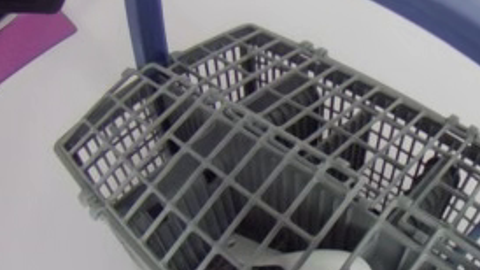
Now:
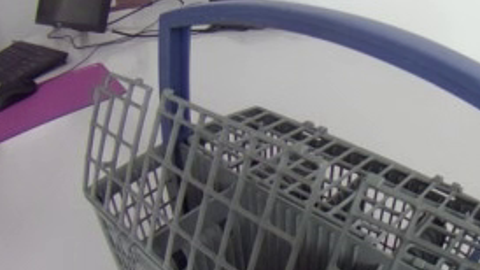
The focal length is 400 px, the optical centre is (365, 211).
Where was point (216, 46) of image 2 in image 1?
out of view
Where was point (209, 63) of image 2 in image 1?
out of view
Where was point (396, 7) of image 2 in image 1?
out of view
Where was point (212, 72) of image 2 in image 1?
out of view
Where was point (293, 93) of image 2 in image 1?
[267, 2]
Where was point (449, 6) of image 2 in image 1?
out of view
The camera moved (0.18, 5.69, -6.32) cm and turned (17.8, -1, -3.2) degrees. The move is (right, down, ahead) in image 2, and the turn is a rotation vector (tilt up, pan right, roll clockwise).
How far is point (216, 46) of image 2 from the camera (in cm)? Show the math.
Same point in image 1: out of view, so can't triangulate
Estimated depth ≈ 80.2 cm
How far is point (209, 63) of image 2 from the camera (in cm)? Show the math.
Same point in image 1: out of view, so can't triangulate
Estimated depth ≈ 69.9 cm
